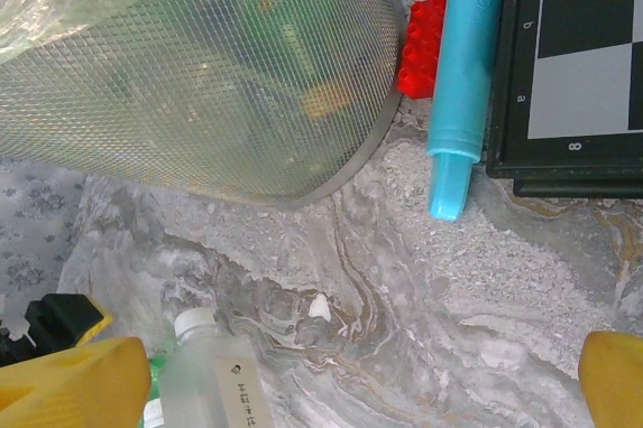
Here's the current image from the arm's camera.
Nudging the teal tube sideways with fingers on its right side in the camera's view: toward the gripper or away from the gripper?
toward the gripper

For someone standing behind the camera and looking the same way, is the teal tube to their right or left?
right

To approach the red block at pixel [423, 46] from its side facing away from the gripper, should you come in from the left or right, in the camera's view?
right

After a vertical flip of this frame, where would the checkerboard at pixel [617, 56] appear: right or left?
right

